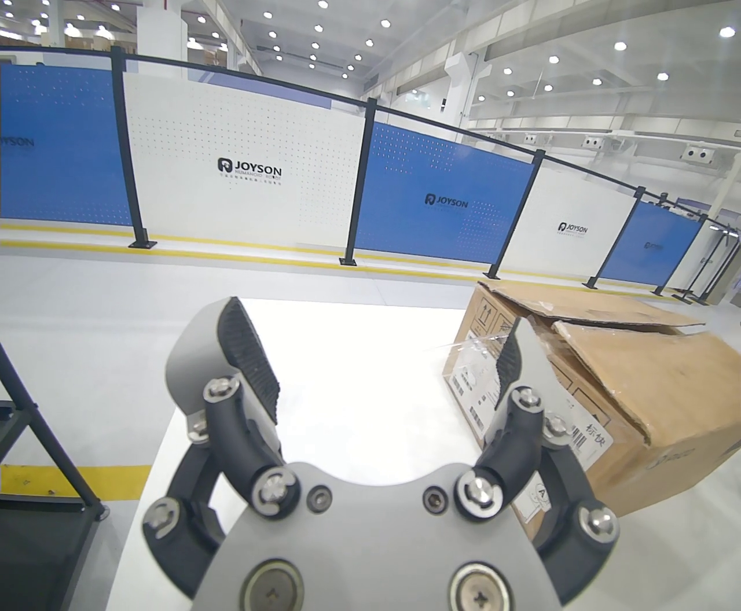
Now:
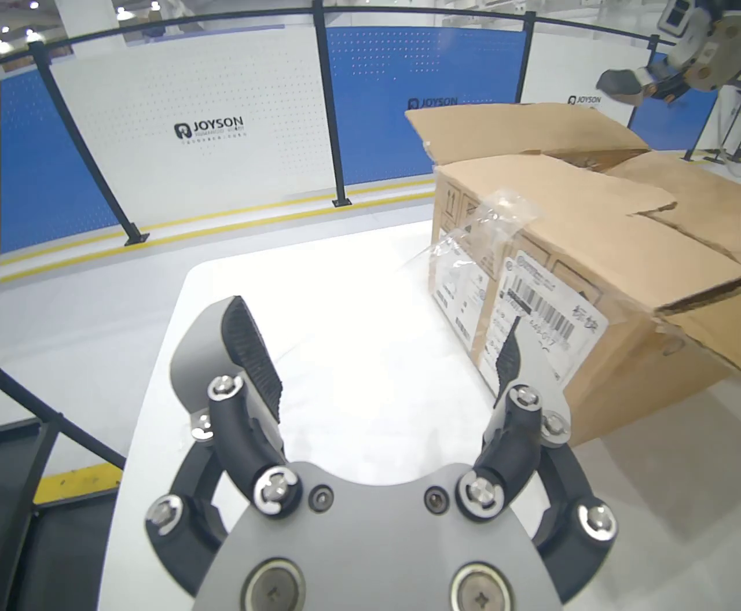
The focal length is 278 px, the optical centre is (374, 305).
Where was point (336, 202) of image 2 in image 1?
[342, 260]
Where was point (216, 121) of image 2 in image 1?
[258, 166]
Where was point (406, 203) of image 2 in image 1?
[404, 278]
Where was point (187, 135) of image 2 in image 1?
[227, 170]
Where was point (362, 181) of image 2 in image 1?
[369, 249]
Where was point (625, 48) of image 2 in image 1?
[612, 193]
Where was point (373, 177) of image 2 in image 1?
[380, 247]
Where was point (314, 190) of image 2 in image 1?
[324, 245]
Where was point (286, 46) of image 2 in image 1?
[336, 125]
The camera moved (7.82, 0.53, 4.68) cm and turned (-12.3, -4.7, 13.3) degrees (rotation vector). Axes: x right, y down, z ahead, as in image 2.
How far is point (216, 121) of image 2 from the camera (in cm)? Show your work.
Same point in image 1: (258, 166)
Lens distortion: too large to triangulate
Depth by eye ~ 163.9 cm
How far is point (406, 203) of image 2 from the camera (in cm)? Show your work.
Same point in image 1: (404, 278)
Lens distortion: small
With the camera's turn undone = (404, 278) rotated by (12.3, 4.7, -13.3) degrees = (415, 206)
Shift in x = 415 - 406 = 9 px, too small to triangulate
Depth by eye ~ 213.0 cm
